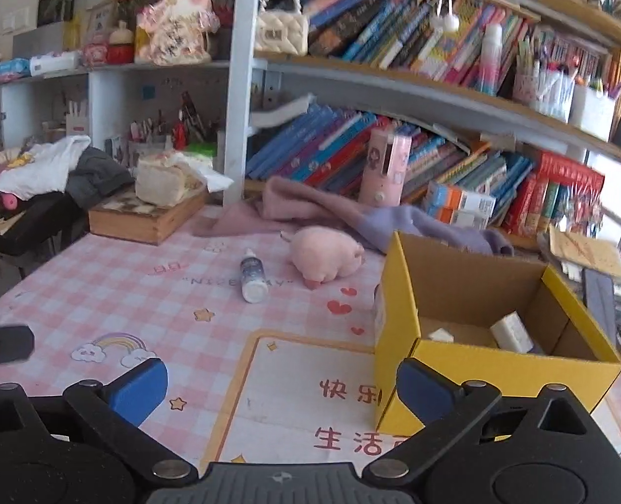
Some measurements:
How far away does the small white bottle near x=254, y=275 sit from the point where this was shot? Answer: 47.8cm
Work out how far the point at x=455, y=440 is from the camera's viewpoint. Answer: 6.4cm
Could you work out the distance between the pink-and-white checked tablecloth near x=104, y=291 and the small white bottle near x=254, y=275? Answer: 20.8cm
how far between the pink plush toy near x=327, y=256 and the yellow cardboard box near x=490, y=370 Answer: 29.5cm
For this photo, is the pink-and-white checked tablecloth near x=104, y=291 or the yellow cardboard box near x=490, y=370 closer to the camera? Answer: The yellow cardboard box
How far away from the viewer does the point at x=330, y=246 sit? Answer: 52.2cm
What's the distance to the pink plush toy near x=327, y=256 from the camera position? Answer: 51.8cm
